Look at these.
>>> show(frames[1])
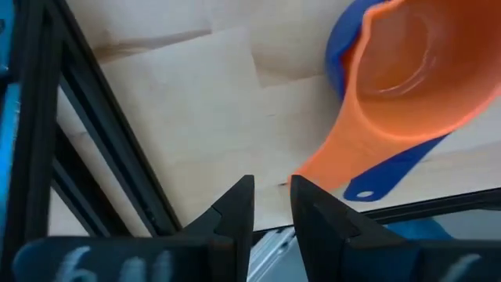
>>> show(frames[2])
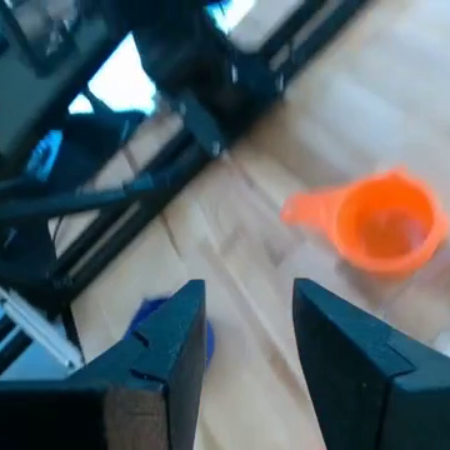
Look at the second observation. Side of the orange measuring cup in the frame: right.
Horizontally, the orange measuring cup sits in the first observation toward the right.
